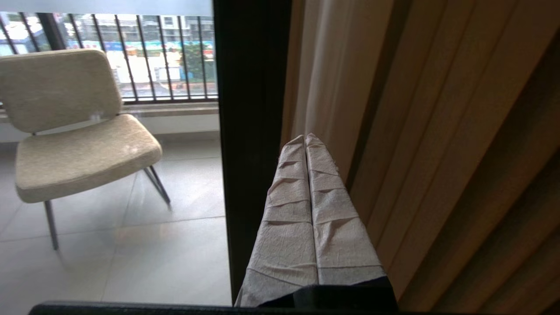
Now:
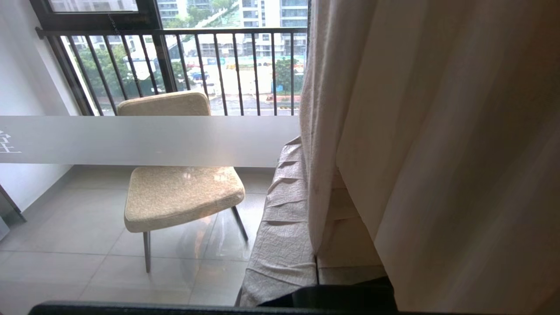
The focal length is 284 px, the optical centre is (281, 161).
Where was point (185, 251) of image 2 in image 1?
[100, 223]
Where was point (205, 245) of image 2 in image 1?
[124, 212]
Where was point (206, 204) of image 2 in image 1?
[120, 164]
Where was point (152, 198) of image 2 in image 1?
[52, 165]
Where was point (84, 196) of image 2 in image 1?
out of view
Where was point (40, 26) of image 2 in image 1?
out of view
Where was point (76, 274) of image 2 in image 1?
out of view
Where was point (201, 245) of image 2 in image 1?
[119, 213]
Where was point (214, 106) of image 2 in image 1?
[117, 70]
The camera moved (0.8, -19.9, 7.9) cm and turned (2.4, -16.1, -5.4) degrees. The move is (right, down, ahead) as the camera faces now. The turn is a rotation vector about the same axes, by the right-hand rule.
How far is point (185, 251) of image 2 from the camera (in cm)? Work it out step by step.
Same point in image 1: (100, 223)
Lens distortion: small
Without the rotation = (100, 223) rotated by (-2.4, 16.1, 5.4) degrees = (192, 215)
Disparity in y = 215 - 251 = -36 px
Pixels from centre = 215 - 161 = 54 px
Depth = (focal length × move down - pixels from centre × move ahead) / disparity = (284 × (-19.9) - 54 × 7.9) / (-36) = (-5651.6 - 426.6) / (-36) = -6078.2 / (-36) = 168.8 cm
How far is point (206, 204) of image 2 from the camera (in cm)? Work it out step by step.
Same point in image 1: (120, 164)
Lens distortion: small
Without the rotation = (120, 164) rotated by (-2.4, 16.1, 5.4) degrees = (213, 165)
Disparity in y = 165 - 204 = -39 px
Pixels from centre = 165 - 161 = 4 px
Depth = (focal length × move down - pixels from centre × move ahead) / disparity = (284 × (-19.9) - 4 × 7.9) / (-39) = (-5651.6 - 31.6) / (-39) = -5683.2 / (-39) = 145.7 cm
